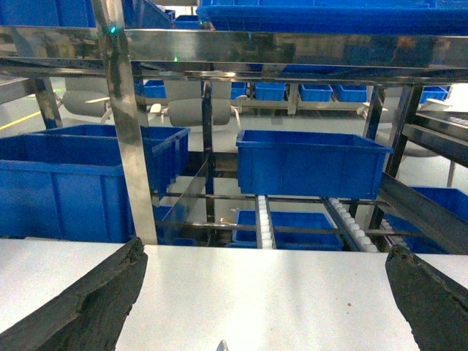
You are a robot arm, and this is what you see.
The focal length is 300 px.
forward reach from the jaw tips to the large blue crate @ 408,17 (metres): 0.33
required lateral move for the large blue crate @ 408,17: right
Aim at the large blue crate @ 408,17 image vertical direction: up
